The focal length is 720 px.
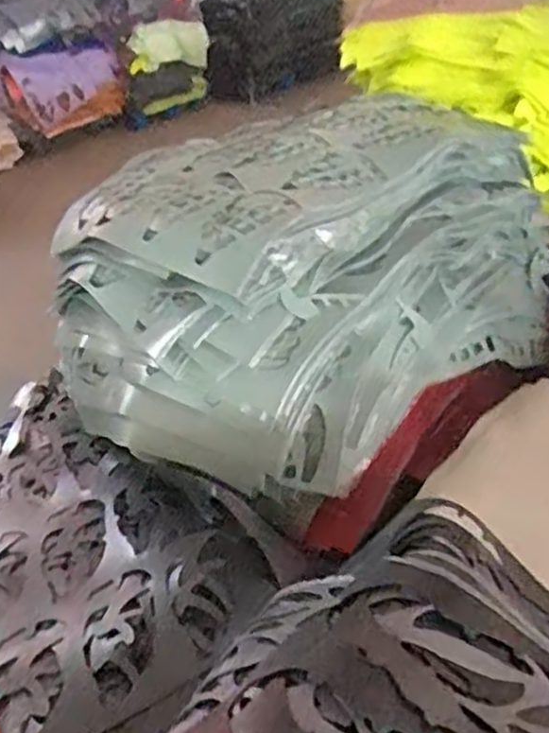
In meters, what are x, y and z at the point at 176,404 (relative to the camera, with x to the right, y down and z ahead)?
(-0.166, 0.063, 1.215)

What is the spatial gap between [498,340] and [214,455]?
0.61m

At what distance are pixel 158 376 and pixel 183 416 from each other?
0.08 m

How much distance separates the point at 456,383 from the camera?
1.39m

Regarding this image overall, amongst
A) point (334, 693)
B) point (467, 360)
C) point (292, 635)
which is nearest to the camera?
point (334, 693)

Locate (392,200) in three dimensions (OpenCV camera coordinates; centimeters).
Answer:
(19.7, -27.8, 120.9)

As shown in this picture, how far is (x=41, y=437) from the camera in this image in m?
1.50

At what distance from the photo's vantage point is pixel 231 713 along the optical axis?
0.64m

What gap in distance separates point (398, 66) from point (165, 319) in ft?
4.24

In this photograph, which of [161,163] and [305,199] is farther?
[161,163]

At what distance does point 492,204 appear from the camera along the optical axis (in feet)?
4.46

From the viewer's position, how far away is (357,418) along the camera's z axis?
1.12m

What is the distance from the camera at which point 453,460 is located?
4.378ft

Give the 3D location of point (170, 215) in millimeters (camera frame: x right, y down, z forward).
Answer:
(-170, -247, 1178)

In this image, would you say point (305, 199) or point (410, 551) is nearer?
point (410, 551)

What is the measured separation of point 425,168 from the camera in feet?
4.11

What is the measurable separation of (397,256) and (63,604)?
77.1cm

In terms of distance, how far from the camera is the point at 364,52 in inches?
86.54

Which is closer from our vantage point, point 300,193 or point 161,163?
point 300,193

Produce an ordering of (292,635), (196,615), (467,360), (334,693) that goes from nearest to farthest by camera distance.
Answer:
1. (334,693)
2. (292,635)
3. (196,615)
4. (467,360)

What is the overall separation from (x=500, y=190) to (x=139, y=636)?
1016 millimetres

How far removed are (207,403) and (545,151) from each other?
1.25 metres

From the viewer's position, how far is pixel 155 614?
42.10 inches
